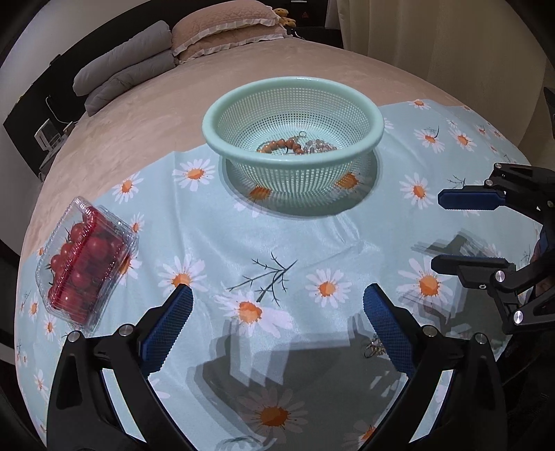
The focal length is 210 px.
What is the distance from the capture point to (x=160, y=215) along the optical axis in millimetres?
237

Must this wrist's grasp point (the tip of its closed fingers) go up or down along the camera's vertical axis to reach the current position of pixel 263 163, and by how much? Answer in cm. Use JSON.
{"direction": "up", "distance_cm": 8.5}

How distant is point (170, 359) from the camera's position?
0.150m

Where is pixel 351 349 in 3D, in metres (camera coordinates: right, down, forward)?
(0.062, 0.103, 0.149)

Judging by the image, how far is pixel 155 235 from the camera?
22.5 centimetres

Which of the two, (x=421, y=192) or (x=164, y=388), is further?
(x=421, y=192)

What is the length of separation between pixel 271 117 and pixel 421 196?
249 millimetres

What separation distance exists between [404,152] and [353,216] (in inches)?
6.04

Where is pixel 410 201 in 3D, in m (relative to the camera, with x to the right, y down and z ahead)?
(0.164, -0.030, 0.225)

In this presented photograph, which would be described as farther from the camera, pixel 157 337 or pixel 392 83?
pixel 392 83

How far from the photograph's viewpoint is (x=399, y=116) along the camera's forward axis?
0.313 meters

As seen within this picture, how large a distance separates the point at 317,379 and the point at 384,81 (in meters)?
0.647

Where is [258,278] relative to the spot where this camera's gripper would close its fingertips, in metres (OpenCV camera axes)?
(-0.017, 0.013, 0.061)

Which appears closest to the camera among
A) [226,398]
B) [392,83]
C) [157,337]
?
[157,337]

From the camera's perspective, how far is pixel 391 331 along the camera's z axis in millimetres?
76

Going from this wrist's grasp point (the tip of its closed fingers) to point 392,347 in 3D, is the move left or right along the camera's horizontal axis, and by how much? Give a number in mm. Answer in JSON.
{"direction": "right", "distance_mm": 51}

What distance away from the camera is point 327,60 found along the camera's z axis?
0.540 meters

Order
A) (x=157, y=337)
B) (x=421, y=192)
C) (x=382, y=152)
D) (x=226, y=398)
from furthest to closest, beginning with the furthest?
(x=382, y=152), (x=421, y=192), (x=226, y=398), (x=157, y=337)

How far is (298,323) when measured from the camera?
6.52 inches

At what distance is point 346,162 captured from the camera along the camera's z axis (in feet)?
0.555

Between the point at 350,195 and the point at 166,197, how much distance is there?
227mm

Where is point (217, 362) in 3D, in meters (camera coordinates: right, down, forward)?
(-0.050, 0.115, 0.149)

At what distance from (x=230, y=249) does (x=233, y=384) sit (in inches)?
5.06

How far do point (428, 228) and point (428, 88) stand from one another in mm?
590

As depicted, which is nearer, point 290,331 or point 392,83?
point 290,331

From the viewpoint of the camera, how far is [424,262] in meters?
0.180

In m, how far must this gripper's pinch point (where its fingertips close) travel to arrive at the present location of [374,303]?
0.061
